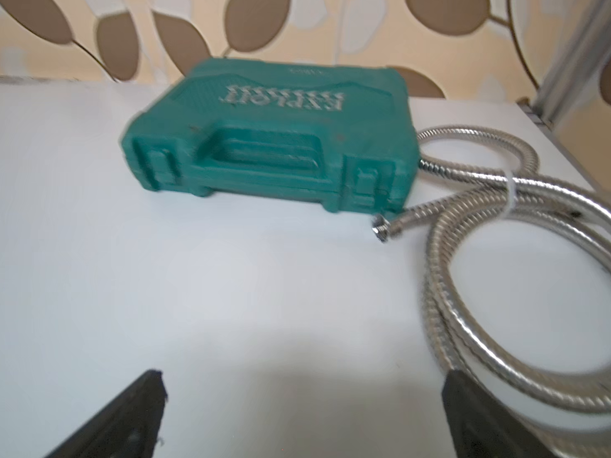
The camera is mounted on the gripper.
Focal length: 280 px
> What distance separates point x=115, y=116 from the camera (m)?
Close to 0.371 m.
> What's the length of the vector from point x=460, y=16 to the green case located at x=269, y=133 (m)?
My estimate is 0.334 m.
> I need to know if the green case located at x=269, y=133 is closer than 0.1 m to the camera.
Nope
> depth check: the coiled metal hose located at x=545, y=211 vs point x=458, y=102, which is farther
Farther: point x=458, y=102
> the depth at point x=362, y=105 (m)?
I'd say 0.272 m.
